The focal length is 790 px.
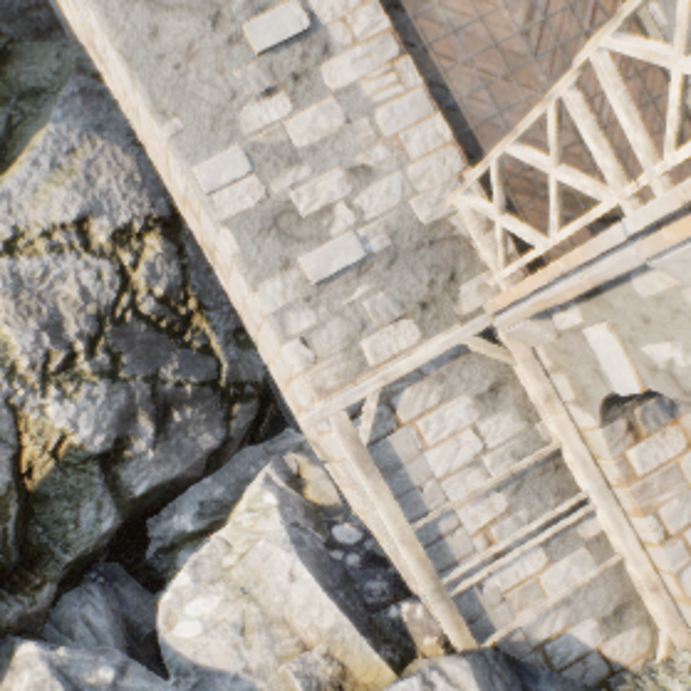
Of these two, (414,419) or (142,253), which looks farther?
(142,253)

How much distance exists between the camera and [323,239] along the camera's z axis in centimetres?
931

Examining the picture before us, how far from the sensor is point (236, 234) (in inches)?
360

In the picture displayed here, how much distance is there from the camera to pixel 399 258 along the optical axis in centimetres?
945

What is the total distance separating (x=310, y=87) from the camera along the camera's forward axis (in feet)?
31.4

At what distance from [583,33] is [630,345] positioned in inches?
190

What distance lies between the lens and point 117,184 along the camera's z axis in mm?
10584

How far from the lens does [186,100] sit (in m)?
9.28

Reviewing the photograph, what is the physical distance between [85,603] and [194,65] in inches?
252

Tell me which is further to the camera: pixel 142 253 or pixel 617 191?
pixel 142 253

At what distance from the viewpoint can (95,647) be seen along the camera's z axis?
27.8 ft

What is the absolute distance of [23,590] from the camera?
28.6ft

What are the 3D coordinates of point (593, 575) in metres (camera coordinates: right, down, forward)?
(2.83, 2.69, 9.07)

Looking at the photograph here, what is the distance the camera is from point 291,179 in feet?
30.7

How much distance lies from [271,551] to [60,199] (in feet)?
17.0

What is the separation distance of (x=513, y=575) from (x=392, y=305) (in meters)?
3.43

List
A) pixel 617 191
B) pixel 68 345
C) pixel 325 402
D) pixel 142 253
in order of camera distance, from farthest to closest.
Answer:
1. pixel 142 253
2. pixel 68 345
3. pixel 325 402
4. pixel 617 191

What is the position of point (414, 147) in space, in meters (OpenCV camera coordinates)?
(0.77, -2.25, 9.69)

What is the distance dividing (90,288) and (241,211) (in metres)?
2.34

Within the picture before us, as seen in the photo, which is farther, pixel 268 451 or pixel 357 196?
pixel 268 451

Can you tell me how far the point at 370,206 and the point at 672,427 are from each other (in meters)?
4.23

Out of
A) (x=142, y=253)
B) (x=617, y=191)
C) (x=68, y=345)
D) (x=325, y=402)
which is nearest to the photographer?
(x=617, y=191)

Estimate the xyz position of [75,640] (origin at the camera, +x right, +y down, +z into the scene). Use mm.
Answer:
(-3190, 3479, 8780)
